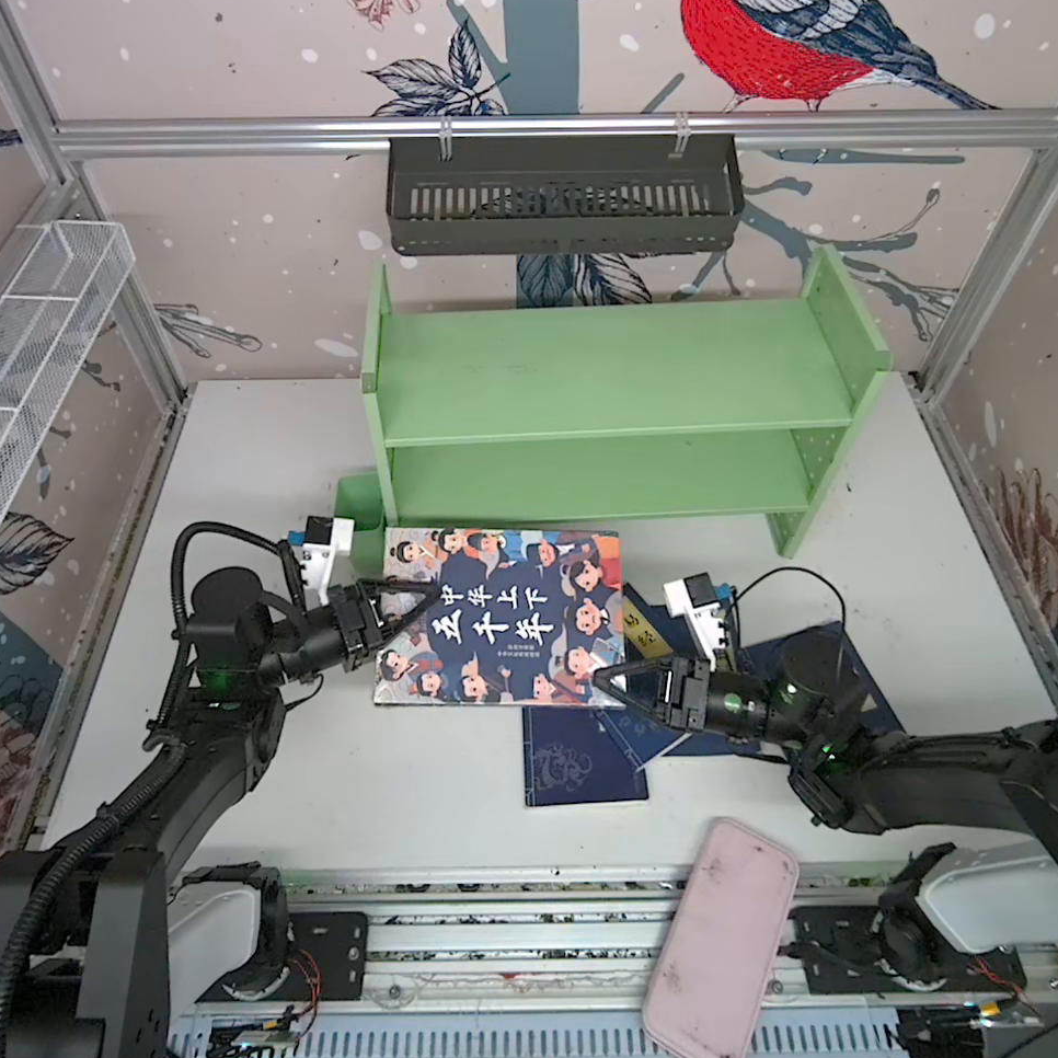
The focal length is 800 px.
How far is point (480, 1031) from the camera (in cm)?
71.3
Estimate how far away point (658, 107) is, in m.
0.954
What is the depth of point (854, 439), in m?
0.831
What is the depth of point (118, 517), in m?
1.141
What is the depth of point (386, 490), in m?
0.859
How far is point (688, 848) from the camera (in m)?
0.809
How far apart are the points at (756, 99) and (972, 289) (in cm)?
45.0
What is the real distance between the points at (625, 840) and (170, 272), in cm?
92.8
